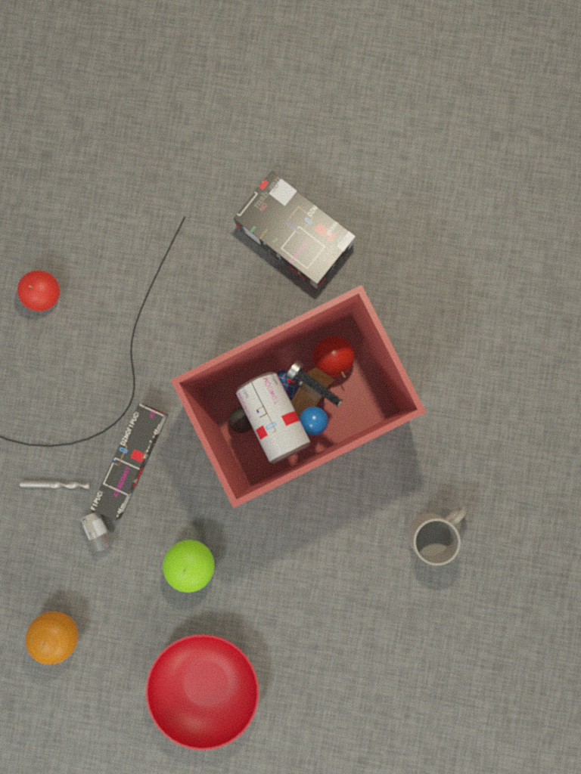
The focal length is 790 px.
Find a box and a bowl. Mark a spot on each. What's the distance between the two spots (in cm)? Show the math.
Box: at (129, 462), depth: about 128.9 cm
Bowl: at (202, 691), depth: about 130.5 cm
Gap across the image: about 39.9 cm
Depth gap = 130.5 - 128.9 = 1.6 cm
Distance = sqrt(gap across the image^2 + depth gap^2) = sqrt(39.9^2 + 1.6^2) = 39.9 cm
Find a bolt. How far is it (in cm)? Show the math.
Position in the image: (312, 382)
Edges: (291, 367), (339, 404)
Size in the image = sqrt((339 - 291)^2 + (404 - 367)^2) = 61 px
Real size: about 8.9 cm
Distance = focal length * real size / size in the image = 790 * 8.9 / 61 = 115.3 cm
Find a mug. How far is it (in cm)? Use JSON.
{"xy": [436, 537], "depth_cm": 130.5}
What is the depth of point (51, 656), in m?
1.248
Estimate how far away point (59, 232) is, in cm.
135.1
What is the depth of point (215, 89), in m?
1.354
